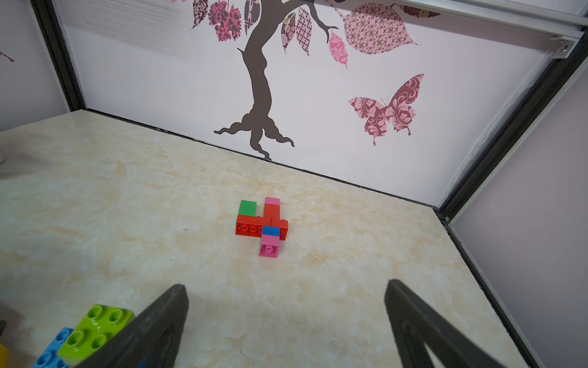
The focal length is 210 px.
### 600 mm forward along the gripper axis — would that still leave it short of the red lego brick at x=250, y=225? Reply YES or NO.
NO

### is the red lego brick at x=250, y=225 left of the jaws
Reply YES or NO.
YES

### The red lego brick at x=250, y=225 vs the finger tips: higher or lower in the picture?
higher

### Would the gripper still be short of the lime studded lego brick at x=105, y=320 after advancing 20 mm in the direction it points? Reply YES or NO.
YES

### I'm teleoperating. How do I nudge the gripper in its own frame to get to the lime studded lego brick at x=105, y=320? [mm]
left 143 mm, down 78 mm and forward 34 mm

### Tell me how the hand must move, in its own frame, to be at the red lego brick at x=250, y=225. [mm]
left 71 mm, down 159 mm and forward 243 mm

